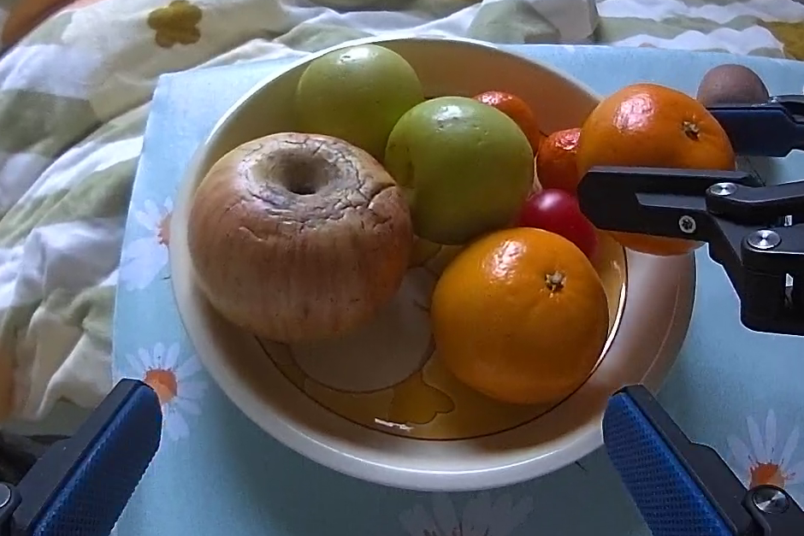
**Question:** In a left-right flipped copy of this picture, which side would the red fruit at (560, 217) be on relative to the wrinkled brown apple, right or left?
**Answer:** left

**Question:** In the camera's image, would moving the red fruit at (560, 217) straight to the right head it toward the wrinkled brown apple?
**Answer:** no

